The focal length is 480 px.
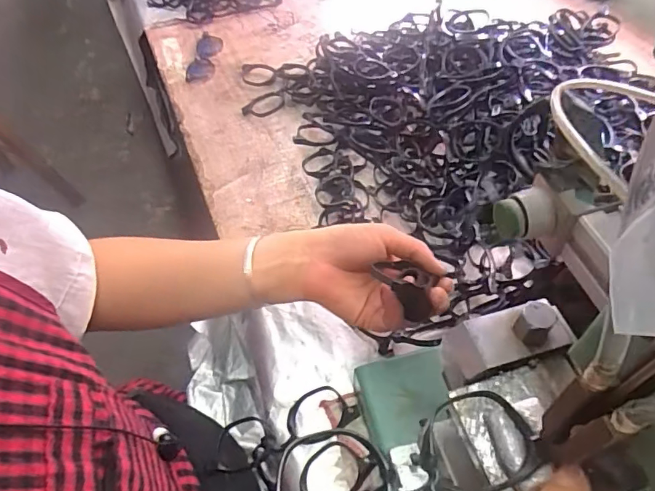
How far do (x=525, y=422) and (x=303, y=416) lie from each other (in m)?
0.249

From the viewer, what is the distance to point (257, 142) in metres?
0.719

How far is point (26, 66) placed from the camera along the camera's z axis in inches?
91.03

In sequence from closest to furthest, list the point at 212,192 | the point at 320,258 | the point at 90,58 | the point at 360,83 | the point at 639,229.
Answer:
1. the point at 639,229
2. the point at 320,258
3. the point at 212,192
4. the point at 360,83
5. the point at 90,58

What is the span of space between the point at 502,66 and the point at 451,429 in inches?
21.09

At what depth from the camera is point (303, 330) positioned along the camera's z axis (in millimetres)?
494

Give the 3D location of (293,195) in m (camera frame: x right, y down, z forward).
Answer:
(-0.046, -0.067, 0.649)

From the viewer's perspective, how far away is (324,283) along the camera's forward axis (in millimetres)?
399

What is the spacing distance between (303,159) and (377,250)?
12.94 inches

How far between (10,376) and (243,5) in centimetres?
90.2

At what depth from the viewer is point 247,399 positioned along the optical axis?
0.595 m

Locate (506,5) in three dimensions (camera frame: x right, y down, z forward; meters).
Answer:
(0.402, -0.536, 1.071)

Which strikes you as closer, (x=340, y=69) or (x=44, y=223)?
(x=44, y=223)

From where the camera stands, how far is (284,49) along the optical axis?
88.3cm

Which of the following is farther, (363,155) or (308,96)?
(308,96)

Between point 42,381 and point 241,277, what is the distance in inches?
6.80

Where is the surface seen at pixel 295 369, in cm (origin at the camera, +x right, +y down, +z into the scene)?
(-3.1, 12.3, 47.5)

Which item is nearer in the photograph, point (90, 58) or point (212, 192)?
point (212, 192)

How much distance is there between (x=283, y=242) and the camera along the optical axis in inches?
16.16

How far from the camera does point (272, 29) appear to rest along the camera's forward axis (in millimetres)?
921

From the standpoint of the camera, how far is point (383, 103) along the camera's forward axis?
723 millimetres

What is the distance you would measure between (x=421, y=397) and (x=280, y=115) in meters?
0.495

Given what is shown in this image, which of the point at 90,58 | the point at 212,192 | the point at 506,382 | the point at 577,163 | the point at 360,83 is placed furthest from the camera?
the point at 90,58
